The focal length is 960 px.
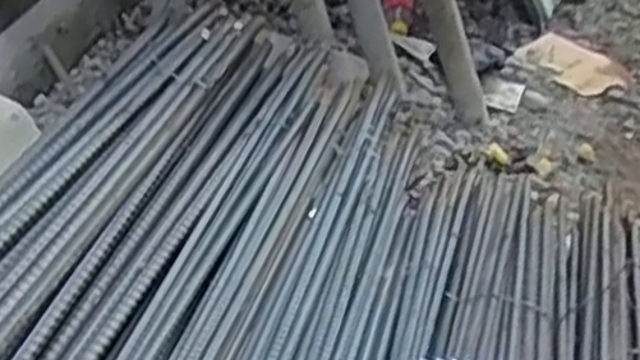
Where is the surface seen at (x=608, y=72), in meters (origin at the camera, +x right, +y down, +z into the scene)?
(0.392, -0.146, 1.328)

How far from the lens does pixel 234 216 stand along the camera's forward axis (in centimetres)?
93.7

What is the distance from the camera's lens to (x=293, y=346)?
0.834 metres

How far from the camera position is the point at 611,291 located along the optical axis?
2.863 ft

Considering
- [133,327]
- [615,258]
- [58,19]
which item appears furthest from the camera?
[58,19]

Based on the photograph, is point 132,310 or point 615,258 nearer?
point 132,310

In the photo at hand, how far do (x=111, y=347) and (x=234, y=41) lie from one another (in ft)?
1.556

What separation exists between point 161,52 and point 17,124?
19.0 cm

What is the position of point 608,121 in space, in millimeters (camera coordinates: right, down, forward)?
(374, -75, 1260)

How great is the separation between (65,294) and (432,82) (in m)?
0.677

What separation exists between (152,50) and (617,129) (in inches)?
23.45

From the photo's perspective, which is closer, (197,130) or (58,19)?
(197,130)

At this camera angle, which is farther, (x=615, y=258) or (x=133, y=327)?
(x=615, y=258)

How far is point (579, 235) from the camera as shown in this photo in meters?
0.991

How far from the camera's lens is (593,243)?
3.195 feet

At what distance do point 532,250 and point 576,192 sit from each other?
26.5 centimetres

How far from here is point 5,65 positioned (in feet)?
3.859

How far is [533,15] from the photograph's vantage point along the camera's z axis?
4.791 feet

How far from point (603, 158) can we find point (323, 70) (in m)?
0.375

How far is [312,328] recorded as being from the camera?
857 mm

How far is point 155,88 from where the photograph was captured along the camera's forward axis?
104.8cm

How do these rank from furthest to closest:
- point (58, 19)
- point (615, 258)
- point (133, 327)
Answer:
point (58, 19), point (615, 258), point (133, 327)

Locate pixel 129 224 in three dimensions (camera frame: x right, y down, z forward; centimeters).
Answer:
(-17.8, 4.1, 89.6)
